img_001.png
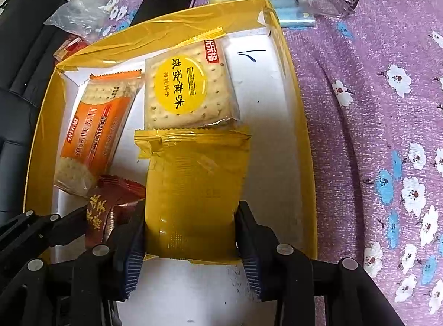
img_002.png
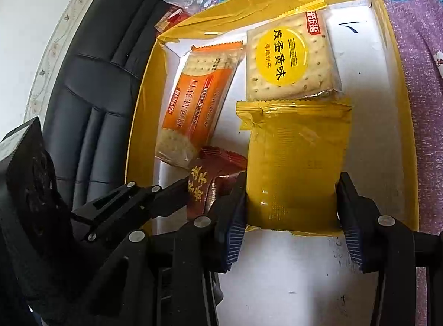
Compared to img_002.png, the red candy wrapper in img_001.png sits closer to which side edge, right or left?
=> left
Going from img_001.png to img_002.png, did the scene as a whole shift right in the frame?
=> yes
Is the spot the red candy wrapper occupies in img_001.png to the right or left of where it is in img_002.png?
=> left
